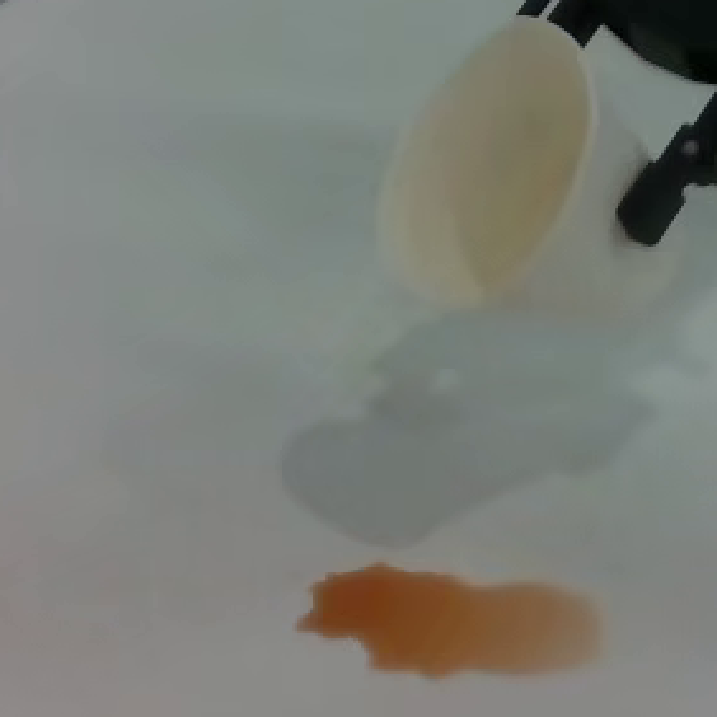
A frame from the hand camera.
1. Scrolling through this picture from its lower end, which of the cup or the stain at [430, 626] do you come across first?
the stain
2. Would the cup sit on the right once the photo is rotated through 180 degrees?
no
